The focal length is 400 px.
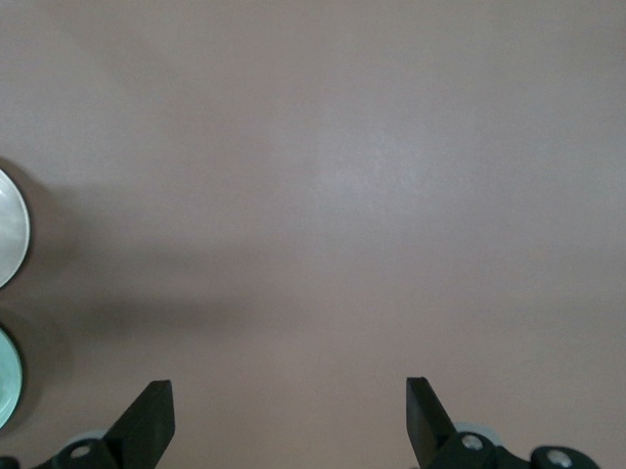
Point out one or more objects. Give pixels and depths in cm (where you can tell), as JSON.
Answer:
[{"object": "beige plate", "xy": [3, 233], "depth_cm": 50.9}, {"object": "mint plate", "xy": [0, 392]}]

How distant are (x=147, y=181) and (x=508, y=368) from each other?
58.5cm

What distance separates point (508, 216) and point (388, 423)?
35.2cm

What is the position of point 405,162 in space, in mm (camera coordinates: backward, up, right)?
(-551, 100, 129)

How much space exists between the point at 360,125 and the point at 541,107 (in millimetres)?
262

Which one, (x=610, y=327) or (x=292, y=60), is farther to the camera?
(x=610, y=327)

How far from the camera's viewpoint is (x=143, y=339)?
549 millimetres

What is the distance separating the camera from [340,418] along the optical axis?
574mm

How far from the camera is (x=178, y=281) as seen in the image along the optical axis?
1.790 ft

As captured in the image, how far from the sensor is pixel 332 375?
0.568 meters

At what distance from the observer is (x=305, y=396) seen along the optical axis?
22.37 inches

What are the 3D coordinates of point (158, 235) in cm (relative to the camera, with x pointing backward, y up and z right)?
(-53.9, -0.2, -21.1)

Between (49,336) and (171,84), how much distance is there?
38.2cm

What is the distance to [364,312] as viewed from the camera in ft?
1.850

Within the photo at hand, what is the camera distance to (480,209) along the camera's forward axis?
56.3 cm

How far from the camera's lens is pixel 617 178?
1.873 ft

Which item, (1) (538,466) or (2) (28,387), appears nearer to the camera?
(1) (538,466)
